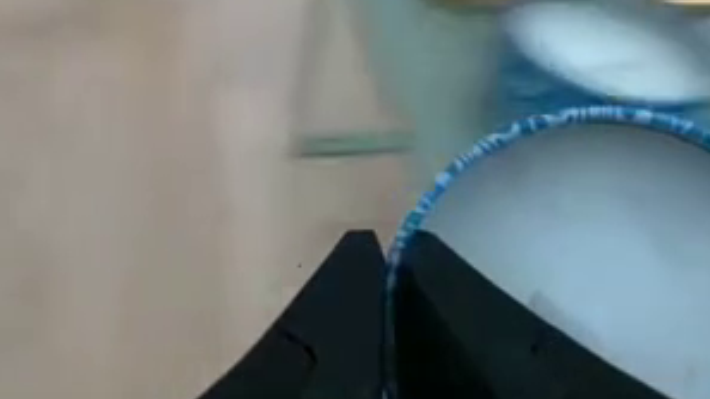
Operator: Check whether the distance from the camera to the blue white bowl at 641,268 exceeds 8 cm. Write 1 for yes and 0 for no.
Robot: 1
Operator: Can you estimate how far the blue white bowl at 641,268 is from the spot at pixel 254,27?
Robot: It comes to 38.8 cm.
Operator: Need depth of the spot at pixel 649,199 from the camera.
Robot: About 12.1 cm.
